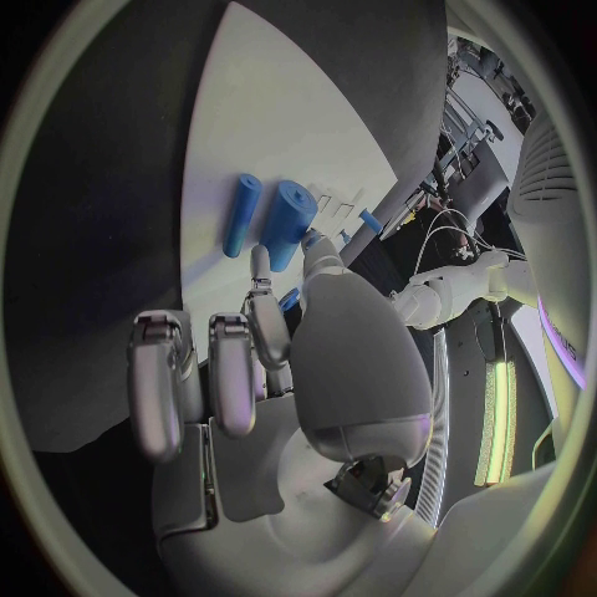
[request] Work out how far pixel <220, 200> is from the thick blue cylinder @ <286, 222>. Use a full sentence.
[reply] The direct distance between pixel <220, 200> and the thick blue cylinder @ <286, 222> works out to 45mm.
[request] Depth to pixel <439, 273>, please. Use a full sentence.
[reply] The camera is separated from pixel <439, 273> by 313mm.
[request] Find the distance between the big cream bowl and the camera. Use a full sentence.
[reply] This photo doesn't show any big cream bowl.
[request] Work out how far pixel <352, 122> is from the camera's viewpoint. Use a full sentence.
[reply] The distance between the lens and pixel <352, 122> is 101mm.
